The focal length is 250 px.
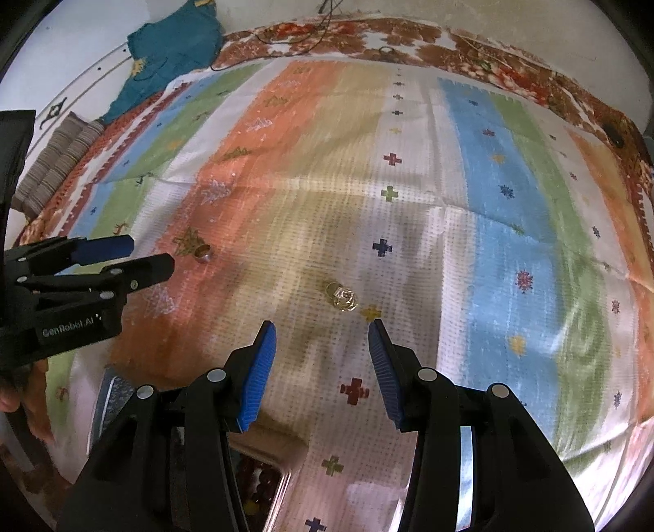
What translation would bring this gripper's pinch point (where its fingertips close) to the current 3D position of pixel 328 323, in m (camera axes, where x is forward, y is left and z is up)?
(0.056, 0.000, -0.006)

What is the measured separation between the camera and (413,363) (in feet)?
0.28

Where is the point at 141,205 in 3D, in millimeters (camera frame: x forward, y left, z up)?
(261, 246, 82)

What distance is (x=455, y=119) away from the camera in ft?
0.95

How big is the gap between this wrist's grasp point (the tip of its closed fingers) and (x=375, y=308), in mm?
66

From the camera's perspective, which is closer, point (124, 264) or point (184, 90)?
point (124, 264)

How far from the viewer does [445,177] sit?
23.4cm

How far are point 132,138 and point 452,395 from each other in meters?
0.65

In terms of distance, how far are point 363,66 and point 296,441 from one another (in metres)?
0.60

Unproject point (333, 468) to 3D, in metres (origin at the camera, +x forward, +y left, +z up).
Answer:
(0.131, -0.005, -0.137)

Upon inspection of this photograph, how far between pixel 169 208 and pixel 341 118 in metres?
0.25

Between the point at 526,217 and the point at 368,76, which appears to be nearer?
the point at 526,217

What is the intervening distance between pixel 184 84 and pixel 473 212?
29.69 inches

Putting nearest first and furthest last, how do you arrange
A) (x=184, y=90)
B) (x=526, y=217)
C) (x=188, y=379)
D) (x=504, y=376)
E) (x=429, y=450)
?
(x=429, y=450)
(x=504, y=376)
(x=188, y=379)
(x=526, y=217)
(x=184, y=90)

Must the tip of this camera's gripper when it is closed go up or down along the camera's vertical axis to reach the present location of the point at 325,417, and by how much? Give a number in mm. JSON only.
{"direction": "down", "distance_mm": 68}

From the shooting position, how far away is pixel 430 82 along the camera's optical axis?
1.170 ft

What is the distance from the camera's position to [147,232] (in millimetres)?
240

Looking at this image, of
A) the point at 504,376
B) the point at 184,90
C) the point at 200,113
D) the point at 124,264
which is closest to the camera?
the point at 124,264

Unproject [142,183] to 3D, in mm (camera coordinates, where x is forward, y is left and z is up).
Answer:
(280, 269, 122)

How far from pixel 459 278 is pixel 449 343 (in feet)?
0.18

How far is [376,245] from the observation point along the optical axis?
0.682 ft

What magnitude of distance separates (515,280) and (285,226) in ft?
0.72

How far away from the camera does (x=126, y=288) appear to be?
0.10 m

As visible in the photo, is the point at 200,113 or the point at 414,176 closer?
the point at 414,176

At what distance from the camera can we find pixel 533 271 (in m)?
0.18

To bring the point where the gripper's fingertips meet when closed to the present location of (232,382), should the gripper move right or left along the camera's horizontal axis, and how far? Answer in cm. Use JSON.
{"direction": "left", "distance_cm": 3.4}

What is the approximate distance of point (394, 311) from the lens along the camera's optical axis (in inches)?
7.13
